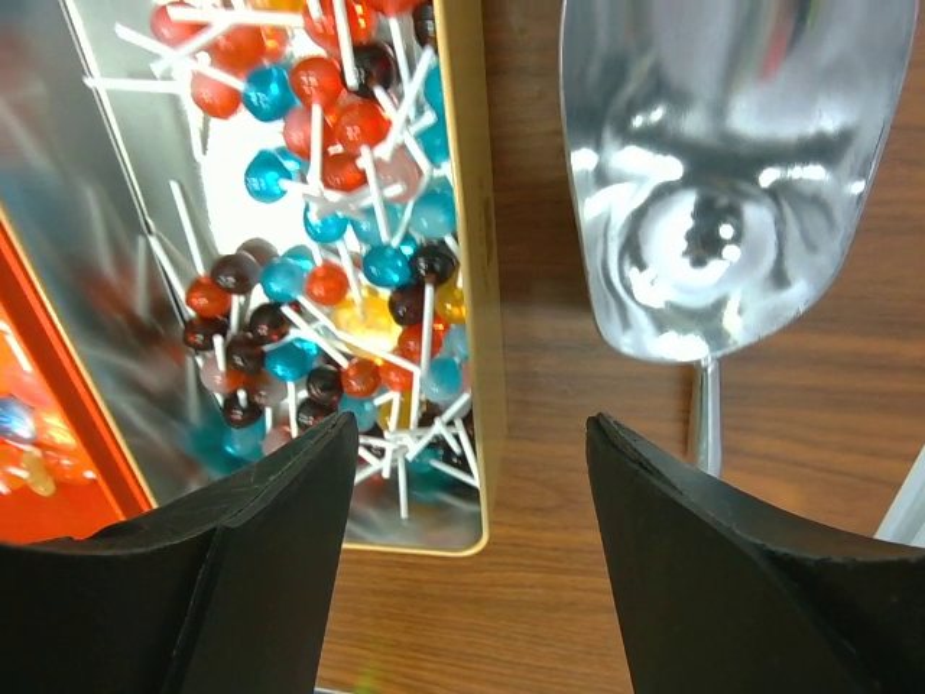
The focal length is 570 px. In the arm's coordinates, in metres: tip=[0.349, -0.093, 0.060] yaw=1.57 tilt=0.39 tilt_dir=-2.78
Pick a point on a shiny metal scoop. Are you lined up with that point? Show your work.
Shiny metal scoop: pixel (727, 122)
Spot straight below the gripper: (469, 420)
Gap right in the image ~ 0.054 m
Gap up in the image ~ 0.073 m
Image right, in the arm's axes = (cos(yaw), sin(yaw)) = (cos(1.57), sin(1.57)) = (0.001, 1.000)
Image up, in the arm's axes = (-sin(yaw), cos(yaw)) = (-1.000, 0.001)
Move = gap right * image right + gap up * image up = 0.054 * (0.001, 1.000) + 0.073 * (-1.000, 0.001) = (-0.073, 0.054) m
New position = tip + move = (0.349, -0.093) + (-0.073, 0.054) = (0.276, -0.039) m
Length of the move = sqrt((-0.073)**2 + 0.054**2) = 0.091 m
Lined up (within 0.02 m)? 0.091 >= 0.02, so no
